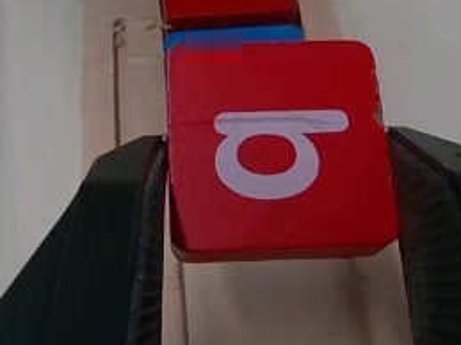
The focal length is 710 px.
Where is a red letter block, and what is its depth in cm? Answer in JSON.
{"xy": [278, 143], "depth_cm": 9.8}
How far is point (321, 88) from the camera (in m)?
0.102
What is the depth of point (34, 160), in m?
0.152
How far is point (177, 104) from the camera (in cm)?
10.1
